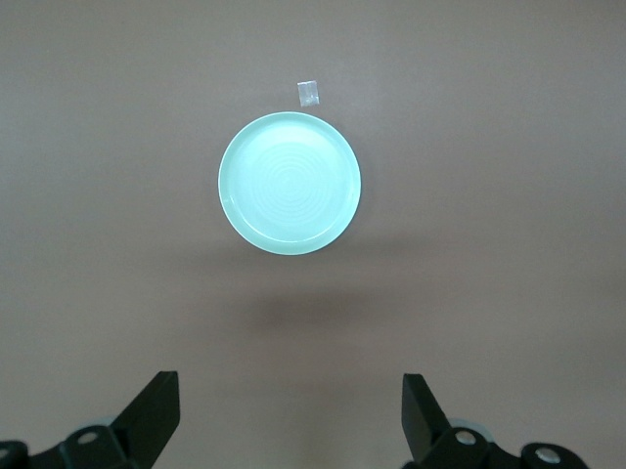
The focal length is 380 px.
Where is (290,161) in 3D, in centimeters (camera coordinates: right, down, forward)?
(-3.4, -10.1, 49.7)

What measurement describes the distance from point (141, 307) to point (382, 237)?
355 millimetres

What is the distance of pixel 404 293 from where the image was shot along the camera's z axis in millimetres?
536

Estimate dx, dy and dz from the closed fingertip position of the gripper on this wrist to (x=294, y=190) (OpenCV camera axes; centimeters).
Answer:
(-1.8, -12.7, 34.0)

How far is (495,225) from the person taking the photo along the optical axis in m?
0.519

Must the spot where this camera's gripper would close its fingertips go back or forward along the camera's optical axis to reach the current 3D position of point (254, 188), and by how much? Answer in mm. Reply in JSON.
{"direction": "forward", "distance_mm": 339}

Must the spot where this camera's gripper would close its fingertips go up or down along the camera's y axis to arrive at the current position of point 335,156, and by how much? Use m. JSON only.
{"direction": "up", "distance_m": 0.169}

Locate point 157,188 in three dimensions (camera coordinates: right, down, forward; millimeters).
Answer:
(-212, -68, 507)

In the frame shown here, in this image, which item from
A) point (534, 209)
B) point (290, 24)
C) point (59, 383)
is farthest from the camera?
point (59, 383)

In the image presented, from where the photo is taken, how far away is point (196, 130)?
49.3 centimetres

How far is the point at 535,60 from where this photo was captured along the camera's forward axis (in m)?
0.478

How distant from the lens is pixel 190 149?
497mm

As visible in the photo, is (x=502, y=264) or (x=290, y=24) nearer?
(x=290, y=24)

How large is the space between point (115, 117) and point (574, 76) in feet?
1.949

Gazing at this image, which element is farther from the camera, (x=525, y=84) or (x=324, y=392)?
(x=324, y=392)

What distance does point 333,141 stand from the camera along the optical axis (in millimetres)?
490

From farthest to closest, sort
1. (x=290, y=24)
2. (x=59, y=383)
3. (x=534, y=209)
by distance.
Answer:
(x=59, y=383) > (x=534, y=209) > (x=290, y=24)

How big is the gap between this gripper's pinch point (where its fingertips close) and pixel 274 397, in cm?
44.0

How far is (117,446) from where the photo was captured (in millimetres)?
102

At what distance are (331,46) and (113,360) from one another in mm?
531

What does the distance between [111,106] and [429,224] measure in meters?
0.446

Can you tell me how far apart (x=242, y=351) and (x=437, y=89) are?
1.470 feet

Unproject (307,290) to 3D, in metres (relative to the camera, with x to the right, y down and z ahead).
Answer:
(-0.012, 0.073, 0.535)

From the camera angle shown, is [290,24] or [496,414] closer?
[290,24]

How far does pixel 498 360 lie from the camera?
556mm

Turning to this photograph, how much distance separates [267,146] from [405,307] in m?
0.293

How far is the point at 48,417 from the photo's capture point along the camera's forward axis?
22.41 inches
